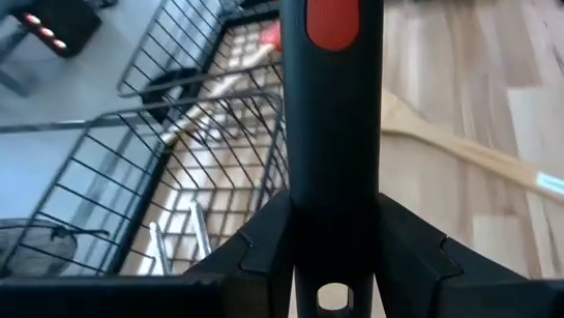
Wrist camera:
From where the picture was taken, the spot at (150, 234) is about 0.402 m away.
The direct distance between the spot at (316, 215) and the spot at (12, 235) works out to 1.504 m.
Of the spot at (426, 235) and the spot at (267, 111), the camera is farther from the spot at (267, 111).
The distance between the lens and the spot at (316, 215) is 0.087 m.
